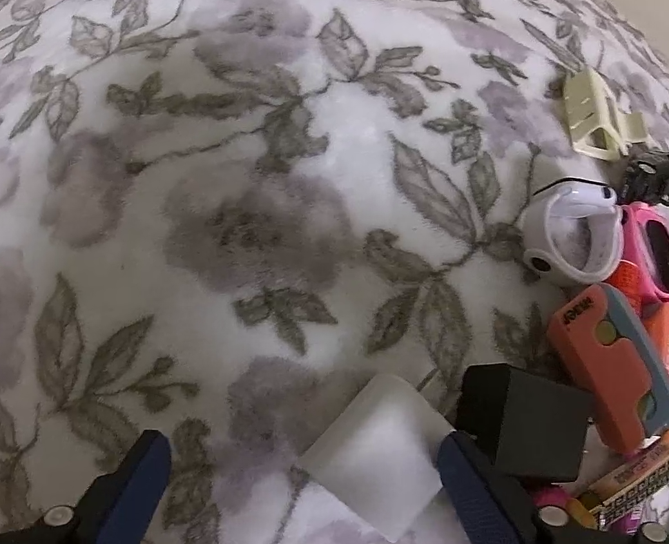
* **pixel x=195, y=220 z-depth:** 15 cm
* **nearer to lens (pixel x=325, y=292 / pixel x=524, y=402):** Pixel x=524, y=402
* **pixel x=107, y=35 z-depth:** 17 cm
